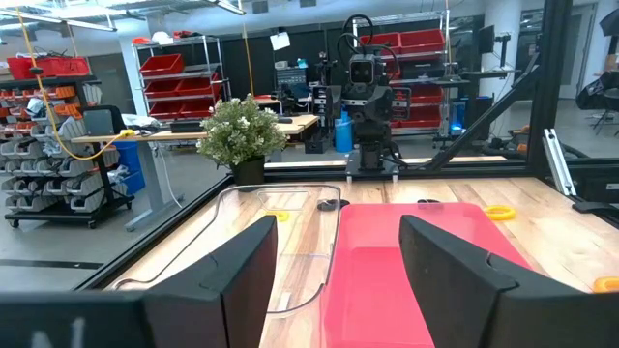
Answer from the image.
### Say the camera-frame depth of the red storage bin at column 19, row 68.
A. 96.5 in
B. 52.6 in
A.

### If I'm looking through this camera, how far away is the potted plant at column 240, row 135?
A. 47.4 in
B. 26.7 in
B.

